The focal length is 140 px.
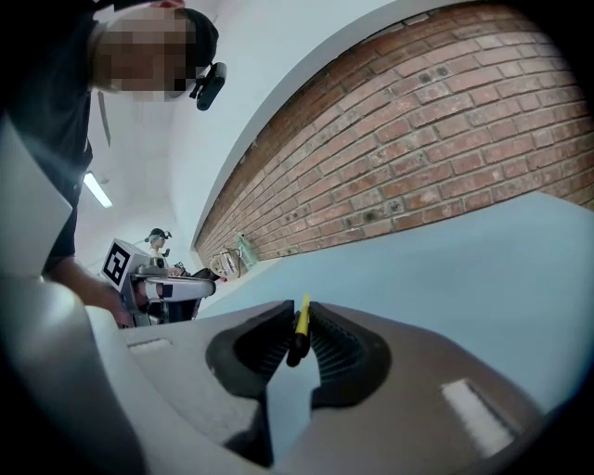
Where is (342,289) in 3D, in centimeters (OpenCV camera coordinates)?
(10.1, 12.9, 31.0)

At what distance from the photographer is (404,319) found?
15.9 centimetres

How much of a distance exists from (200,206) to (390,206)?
1493 millimetres

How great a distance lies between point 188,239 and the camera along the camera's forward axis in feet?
8.159

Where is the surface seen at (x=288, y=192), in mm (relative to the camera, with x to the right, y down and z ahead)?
(-53, -207, 670)

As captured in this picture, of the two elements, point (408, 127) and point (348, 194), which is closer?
point (408, 127)

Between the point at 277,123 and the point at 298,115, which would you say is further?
the point at 277,123

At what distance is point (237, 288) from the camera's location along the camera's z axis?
0.653 meters

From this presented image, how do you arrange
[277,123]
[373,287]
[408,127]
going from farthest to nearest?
[277,123] > [408,127] > [373,287]

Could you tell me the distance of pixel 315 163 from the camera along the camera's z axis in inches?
20.95

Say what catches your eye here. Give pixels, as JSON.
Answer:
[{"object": "knife", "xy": [299, 327]}]

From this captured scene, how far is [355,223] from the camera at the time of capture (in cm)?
52.0

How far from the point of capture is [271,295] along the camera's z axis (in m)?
0.438

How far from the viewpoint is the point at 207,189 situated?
3.159 ft

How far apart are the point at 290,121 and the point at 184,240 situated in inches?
154.84

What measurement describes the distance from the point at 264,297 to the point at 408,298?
405mm

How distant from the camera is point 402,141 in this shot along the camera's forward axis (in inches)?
12.78

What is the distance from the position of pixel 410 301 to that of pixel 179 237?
4.324m
